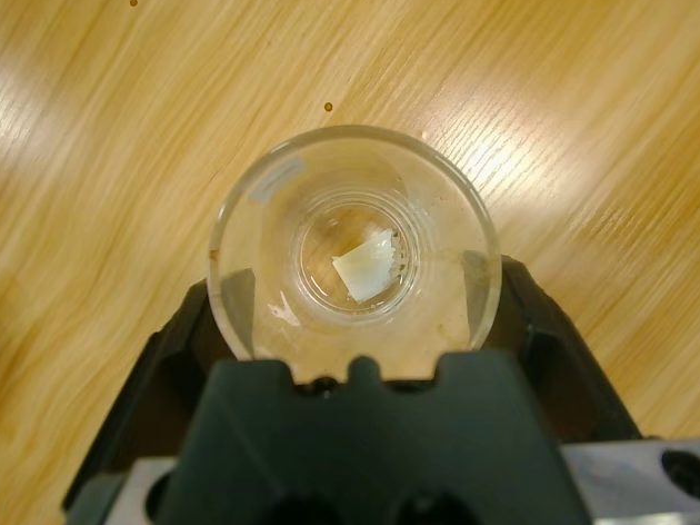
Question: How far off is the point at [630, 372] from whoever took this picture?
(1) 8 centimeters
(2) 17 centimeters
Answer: 2

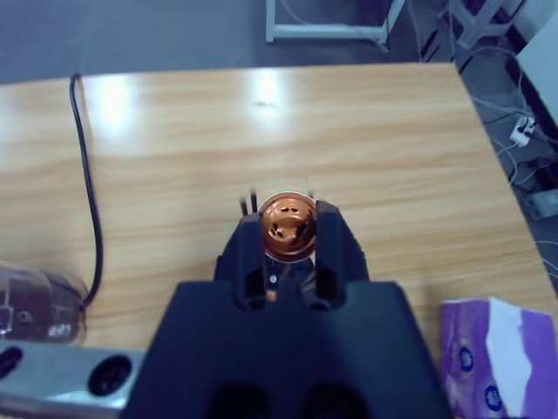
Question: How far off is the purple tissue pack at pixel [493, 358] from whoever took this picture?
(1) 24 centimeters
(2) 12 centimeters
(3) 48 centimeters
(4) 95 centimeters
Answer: 1

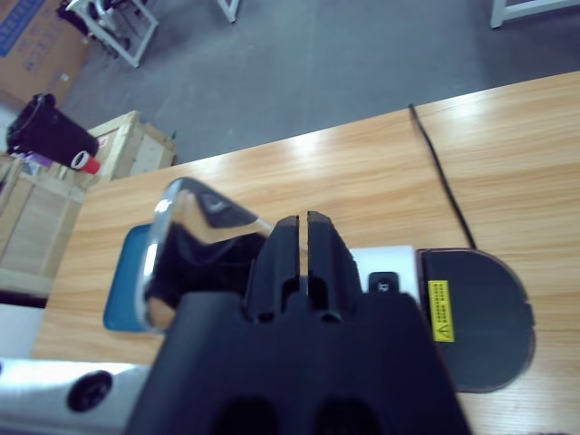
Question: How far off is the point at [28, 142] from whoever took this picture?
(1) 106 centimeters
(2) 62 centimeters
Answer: 1

